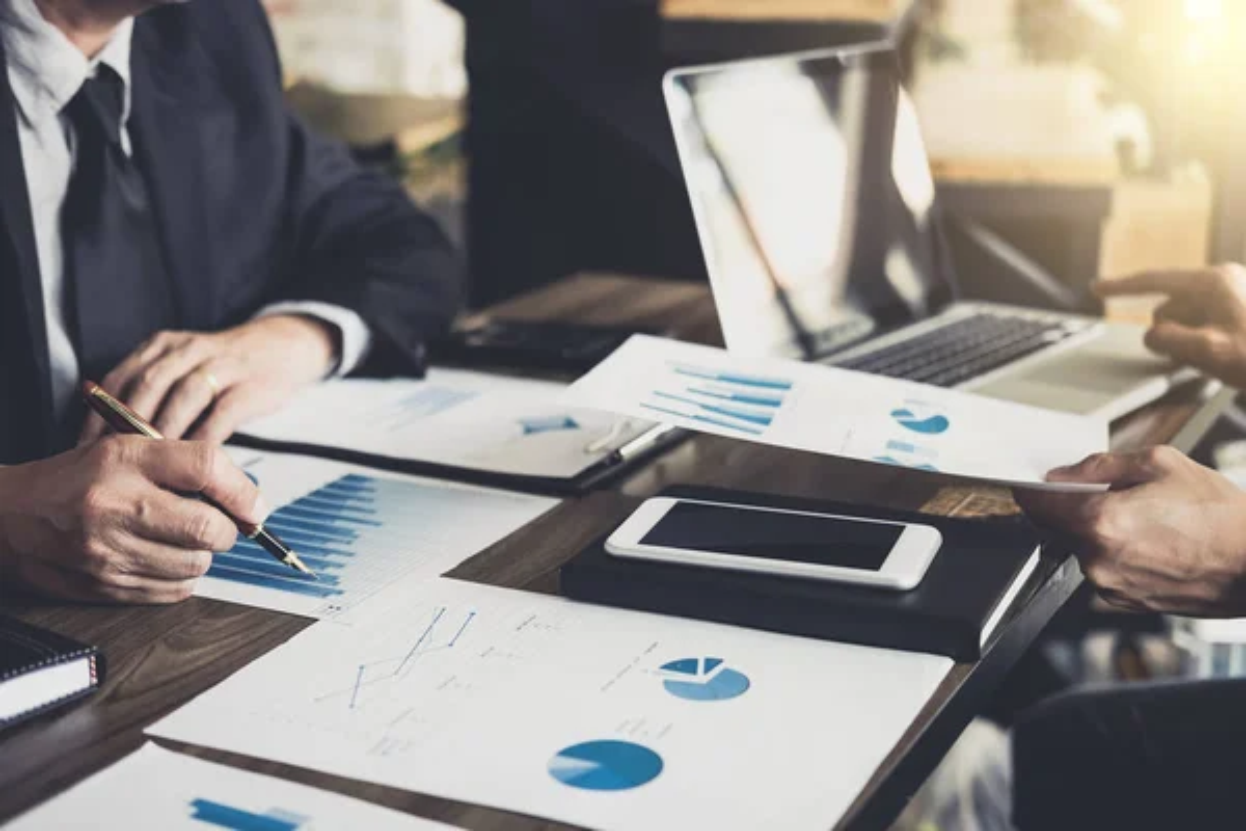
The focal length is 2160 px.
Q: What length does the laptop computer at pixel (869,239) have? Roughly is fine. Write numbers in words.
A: Three hundred forty-five millimetres
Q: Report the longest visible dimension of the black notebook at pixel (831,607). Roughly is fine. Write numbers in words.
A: Two hundred two millimetres
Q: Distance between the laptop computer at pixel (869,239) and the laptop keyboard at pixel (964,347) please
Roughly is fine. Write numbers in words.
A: Ninety-five millimetres
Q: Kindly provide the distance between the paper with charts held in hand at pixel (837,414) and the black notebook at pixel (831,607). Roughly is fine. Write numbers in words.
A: One hundred fifty-six millimetres
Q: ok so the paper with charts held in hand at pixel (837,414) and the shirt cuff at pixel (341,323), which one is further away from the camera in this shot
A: The shirt cuff
